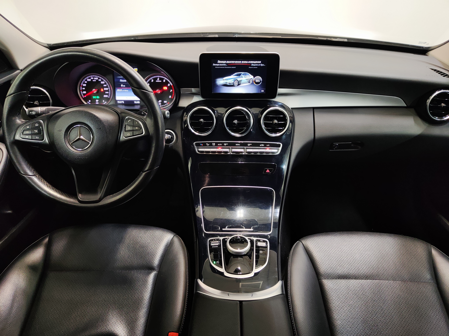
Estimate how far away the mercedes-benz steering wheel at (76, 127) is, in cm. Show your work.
Opposite edges: (2, 128), (164, 128)
Physical size ≈ 38.3 cm
Size in the image = 164 − 2 = 162 px
Focal length ≈ 310 px
Depth = focal length × physical size / size in the image = 310 × 38.3 / 162 = 73.3 cm
